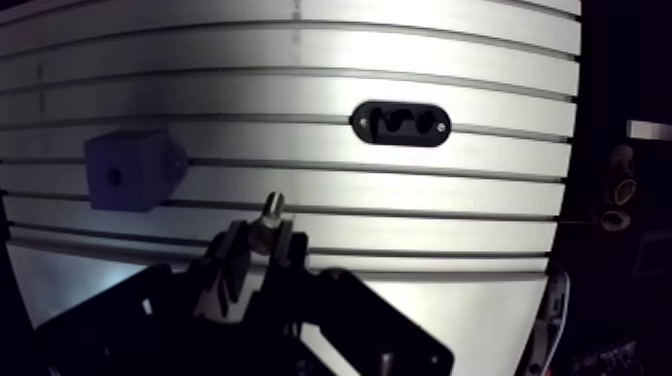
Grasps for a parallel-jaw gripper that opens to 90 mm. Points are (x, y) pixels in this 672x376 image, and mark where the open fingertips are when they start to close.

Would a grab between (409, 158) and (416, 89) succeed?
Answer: Yes

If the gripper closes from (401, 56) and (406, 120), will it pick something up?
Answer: No

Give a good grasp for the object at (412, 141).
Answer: [[404, 152], [415, 95]]

